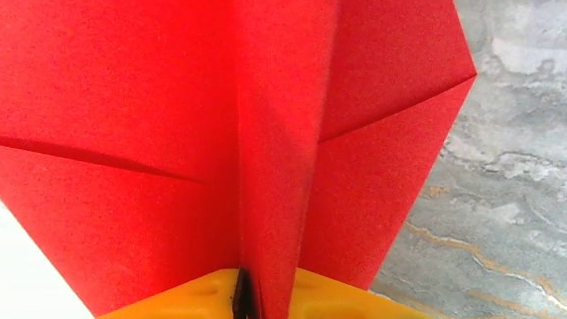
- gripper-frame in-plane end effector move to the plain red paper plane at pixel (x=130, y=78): 2.5 centimeters to the left, then 5.0 centimeters up
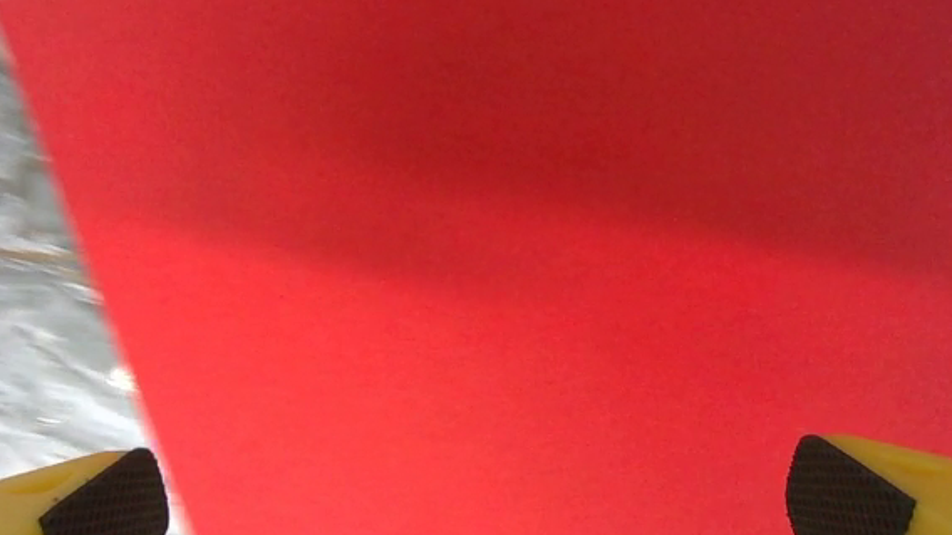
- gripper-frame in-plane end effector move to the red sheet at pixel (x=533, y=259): 1.3 centimeters to the right, then 0.7 centimeters up
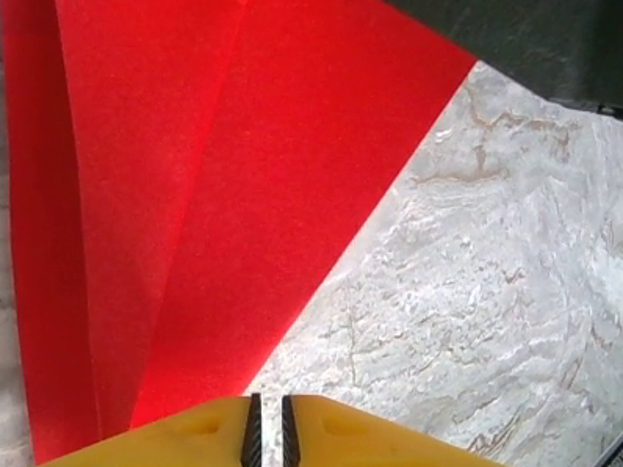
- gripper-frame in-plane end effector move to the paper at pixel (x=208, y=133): 1.1 centimeters to the left, then 3.4 centimeters up
